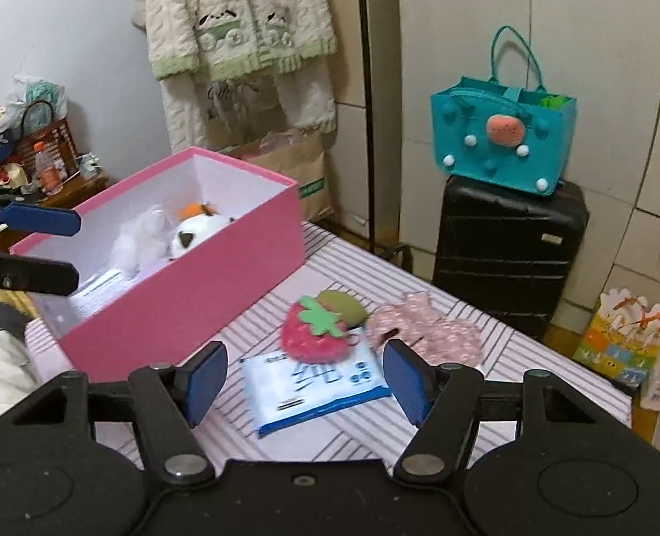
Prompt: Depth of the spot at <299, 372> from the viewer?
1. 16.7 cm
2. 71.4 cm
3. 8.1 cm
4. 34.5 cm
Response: 4

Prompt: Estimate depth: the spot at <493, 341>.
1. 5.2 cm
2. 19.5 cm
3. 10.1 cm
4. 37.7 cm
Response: 4

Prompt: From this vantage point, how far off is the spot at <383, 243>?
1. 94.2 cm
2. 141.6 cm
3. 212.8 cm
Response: 2

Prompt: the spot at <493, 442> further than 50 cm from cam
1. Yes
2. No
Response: 2

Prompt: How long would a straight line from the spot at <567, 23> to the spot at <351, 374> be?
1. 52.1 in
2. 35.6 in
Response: 2

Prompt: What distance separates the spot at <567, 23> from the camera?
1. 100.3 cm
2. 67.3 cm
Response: 2

